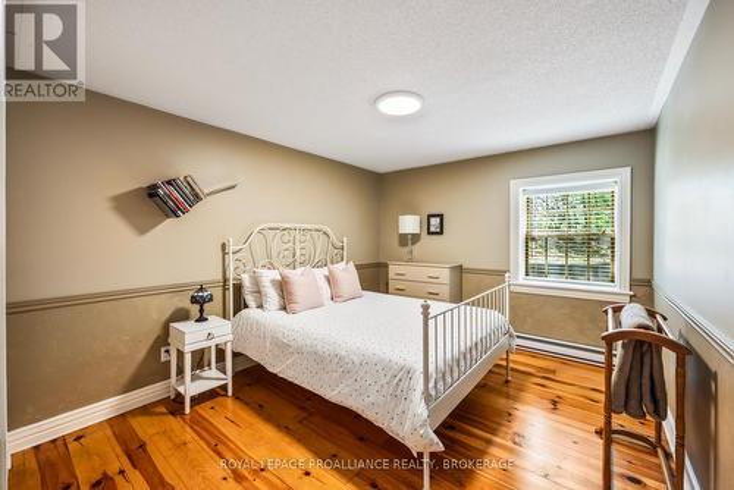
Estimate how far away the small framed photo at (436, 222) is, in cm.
422.5
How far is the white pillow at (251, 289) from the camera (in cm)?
285.7
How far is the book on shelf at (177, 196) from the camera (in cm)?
248.6
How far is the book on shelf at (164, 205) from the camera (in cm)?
245.5
